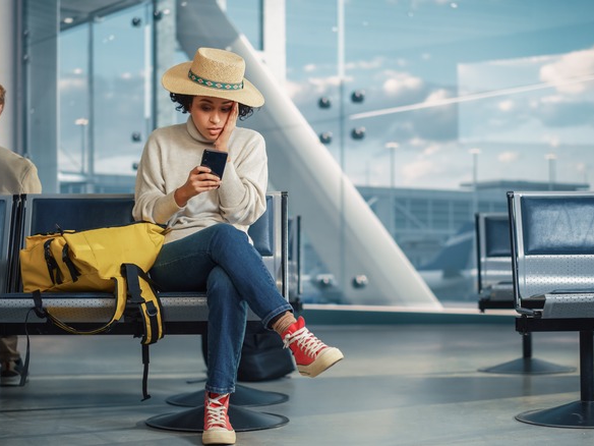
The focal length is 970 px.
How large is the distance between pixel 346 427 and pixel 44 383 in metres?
2.26

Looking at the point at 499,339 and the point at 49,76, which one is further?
the point at 49,76

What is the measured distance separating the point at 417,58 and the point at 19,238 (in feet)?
22.4

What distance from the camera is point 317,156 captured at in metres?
10.4

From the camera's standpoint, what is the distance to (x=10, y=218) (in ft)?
14.4

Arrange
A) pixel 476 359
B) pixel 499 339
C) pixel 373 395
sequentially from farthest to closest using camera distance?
1. pixel 499 339
2. pixel 476 359
3. pixel 373 395

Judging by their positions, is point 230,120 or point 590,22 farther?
point 590,22

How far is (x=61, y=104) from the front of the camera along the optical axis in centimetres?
1026

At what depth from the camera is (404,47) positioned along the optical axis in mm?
10466

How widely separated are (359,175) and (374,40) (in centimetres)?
147

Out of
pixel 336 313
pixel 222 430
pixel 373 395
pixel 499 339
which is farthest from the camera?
pixel 336 313

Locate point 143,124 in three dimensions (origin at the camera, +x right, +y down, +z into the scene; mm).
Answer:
(-1624, -1042, 10336)

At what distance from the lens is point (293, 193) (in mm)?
10306

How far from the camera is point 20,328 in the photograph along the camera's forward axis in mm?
3748

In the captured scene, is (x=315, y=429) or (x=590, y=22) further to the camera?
(x=590, y=22)

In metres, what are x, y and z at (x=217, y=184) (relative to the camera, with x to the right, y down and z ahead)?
(-0.29, -0.14, 3.58)

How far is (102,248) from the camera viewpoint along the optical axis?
3.55m

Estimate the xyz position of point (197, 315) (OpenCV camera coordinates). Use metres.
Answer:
(-0.37, 0.35, 3.67)

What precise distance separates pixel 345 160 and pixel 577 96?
2.47 metres

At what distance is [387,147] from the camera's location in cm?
1044

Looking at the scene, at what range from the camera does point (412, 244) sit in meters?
10.5

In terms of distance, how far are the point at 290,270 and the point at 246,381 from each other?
3.60ft

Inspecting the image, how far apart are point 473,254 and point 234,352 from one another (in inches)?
284
